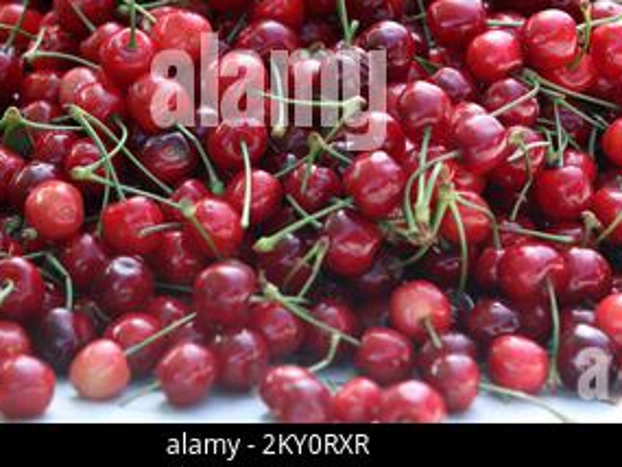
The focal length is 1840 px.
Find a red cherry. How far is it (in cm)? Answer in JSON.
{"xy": [25, 387], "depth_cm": 59.7}
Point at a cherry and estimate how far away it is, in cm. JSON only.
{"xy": [223, 293], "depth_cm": 61.2}
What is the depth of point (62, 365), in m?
0.624
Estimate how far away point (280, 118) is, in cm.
63.6
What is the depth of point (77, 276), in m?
0.643
